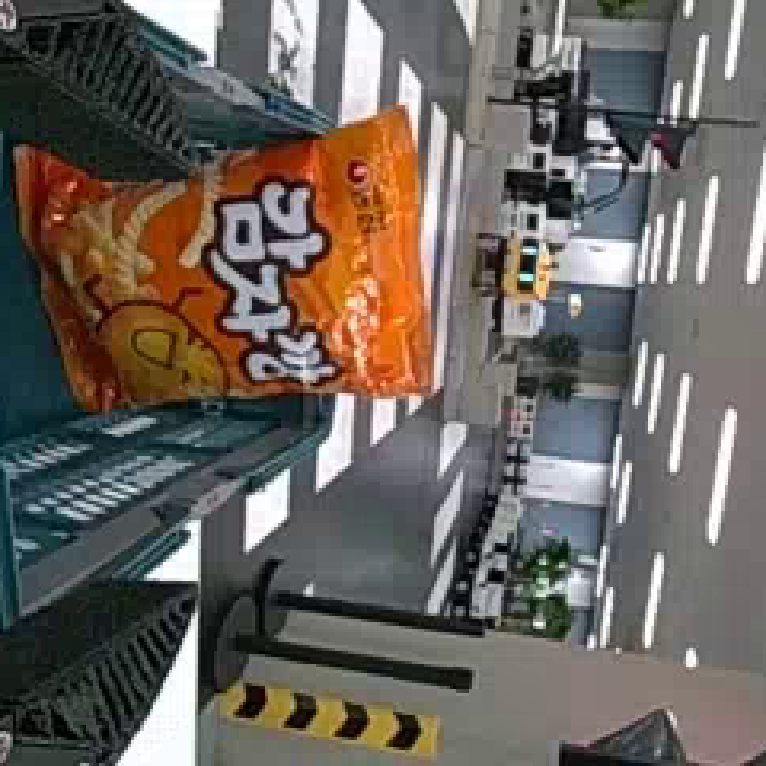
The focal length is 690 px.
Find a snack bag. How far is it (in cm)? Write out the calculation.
Pixel: (234, 279)
Edge pixels: (43, 289), (415, 250)
Size in pixels = sqrt((415 - 43)**2 + (289 - 250)**2) = 374 px
Physical size ~ 21.6 cm
Distance = focal length * physical size / size in pixels = 690 * 21.6 / 374 = 39.9 cm
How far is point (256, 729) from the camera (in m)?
2.453
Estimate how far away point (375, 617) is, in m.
2.756
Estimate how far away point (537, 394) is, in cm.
1306.5
